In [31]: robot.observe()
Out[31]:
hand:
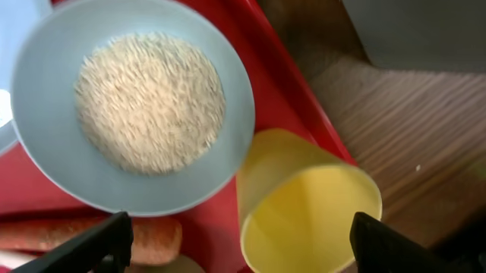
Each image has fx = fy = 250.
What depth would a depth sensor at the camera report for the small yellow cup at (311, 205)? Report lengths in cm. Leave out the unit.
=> 18.0
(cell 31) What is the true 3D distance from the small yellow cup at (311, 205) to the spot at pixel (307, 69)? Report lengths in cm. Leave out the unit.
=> 10.0
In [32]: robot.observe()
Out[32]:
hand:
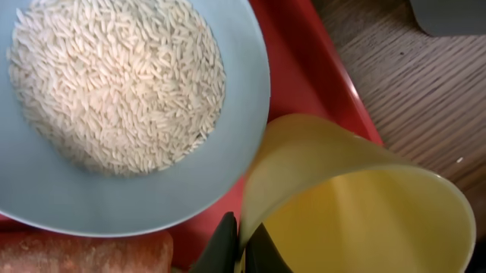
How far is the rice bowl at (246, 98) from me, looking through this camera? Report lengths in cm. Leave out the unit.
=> 10.5
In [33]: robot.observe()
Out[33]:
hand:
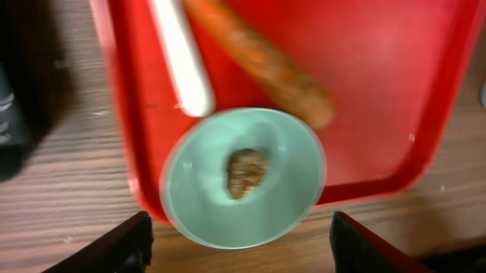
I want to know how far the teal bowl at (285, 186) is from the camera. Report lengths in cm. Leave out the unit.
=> 22.8
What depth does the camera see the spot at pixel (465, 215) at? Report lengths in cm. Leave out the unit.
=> 34.1
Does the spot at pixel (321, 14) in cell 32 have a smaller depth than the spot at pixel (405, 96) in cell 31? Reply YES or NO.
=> YES
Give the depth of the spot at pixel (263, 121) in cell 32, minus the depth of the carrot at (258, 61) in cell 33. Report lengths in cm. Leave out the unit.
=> -7.8
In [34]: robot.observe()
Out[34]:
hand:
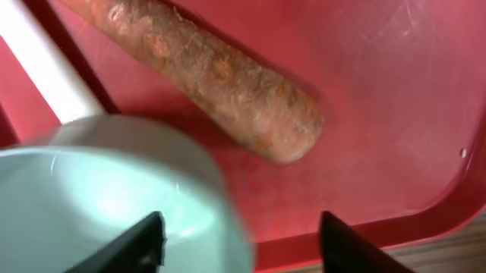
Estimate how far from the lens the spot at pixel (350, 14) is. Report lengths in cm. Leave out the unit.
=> 12.2
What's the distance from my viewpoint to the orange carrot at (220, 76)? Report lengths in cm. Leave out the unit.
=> 9.8
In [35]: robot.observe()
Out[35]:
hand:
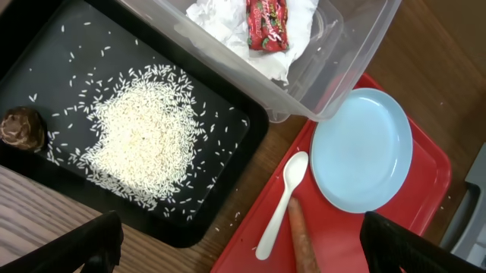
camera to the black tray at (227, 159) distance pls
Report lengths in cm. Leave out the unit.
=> 32.1
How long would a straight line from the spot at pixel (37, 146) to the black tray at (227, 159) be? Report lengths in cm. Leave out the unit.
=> 20.3
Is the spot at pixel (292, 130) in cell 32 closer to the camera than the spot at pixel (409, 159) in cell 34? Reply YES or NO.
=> YES
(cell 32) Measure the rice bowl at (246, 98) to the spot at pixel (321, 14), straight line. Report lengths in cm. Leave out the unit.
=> 6.9
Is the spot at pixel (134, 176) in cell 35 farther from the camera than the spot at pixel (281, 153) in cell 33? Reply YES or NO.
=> YES
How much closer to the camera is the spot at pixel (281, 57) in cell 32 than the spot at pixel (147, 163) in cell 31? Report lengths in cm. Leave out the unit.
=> 3.6
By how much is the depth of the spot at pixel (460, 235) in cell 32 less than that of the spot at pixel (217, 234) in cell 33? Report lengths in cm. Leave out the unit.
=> 12.7
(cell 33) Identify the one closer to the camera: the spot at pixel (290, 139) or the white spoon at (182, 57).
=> white spoon at (182, 57)
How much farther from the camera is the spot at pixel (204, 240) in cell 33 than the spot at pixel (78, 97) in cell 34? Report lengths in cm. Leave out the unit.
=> 8.1
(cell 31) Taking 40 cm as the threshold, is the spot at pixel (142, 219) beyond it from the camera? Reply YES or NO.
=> NO
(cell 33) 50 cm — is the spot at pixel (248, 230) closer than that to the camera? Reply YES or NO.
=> YES
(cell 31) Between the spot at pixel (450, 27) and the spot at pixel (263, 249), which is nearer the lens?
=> spot at pixel (450, 27)
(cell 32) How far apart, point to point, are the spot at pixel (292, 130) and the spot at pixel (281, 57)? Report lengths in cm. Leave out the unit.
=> 4.3
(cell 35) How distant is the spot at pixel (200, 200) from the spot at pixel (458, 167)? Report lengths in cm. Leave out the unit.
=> 48.3
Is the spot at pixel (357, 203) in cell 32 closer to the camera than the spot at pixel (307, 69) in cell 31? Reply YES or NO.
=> YES
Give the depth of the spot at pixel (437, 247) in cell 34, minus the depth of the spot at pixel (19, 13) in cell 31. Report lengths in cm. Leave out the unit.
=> 7.1
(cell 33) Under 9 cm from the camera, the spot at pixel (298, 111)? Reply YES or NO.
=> NO
